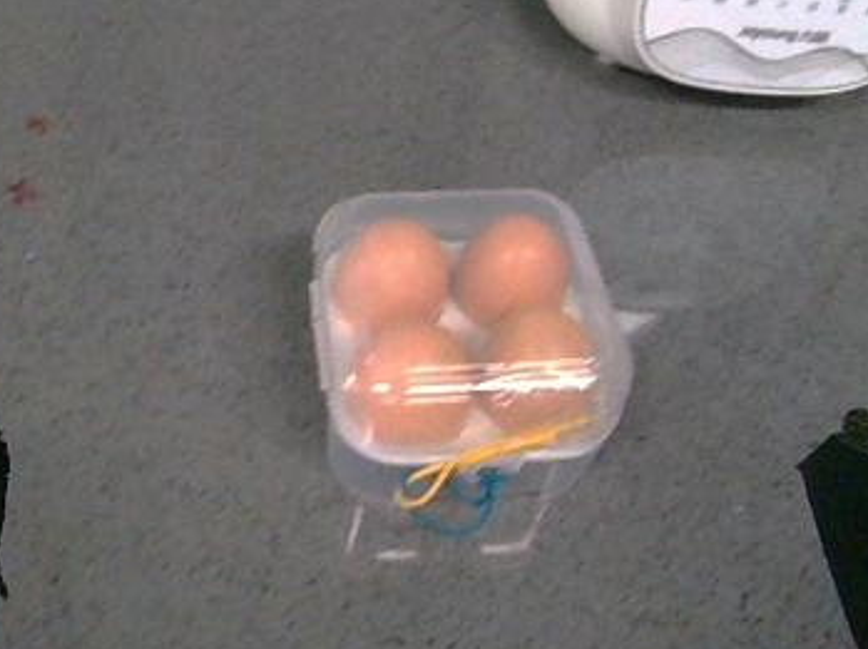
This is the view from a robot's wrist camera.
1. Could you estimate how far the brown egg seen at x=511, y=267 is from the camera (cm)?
Estimated at 35.0 centimeters.
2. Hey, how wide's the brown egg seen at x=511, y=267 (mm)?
Roughly 43 millimeters.
